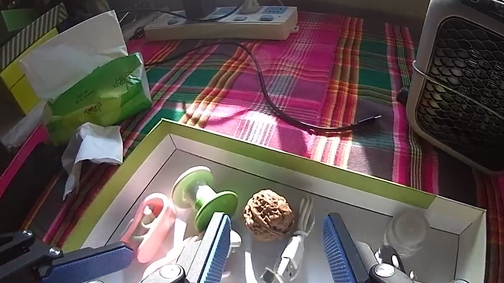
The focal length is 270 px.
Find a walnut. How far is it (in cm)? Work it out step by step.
Position in the image: (267, 211)
Edge pixels: (255, 194), (280, 238)
Size in pixels = sqrt((280 - 255)**2 + (238 - 194)**2) = 51 px
True size ~ 3.1 cm
Depth = focal length * true size / size in pixels = 270 * 3.1 / 51 = 16.4 cm
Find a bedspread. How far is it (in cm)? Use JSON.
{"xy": [340, 71], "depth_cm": 28.5}
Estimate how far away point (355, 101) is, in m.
0.246
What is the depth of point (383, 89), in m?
0.259
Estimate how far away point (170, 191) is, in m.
0.195
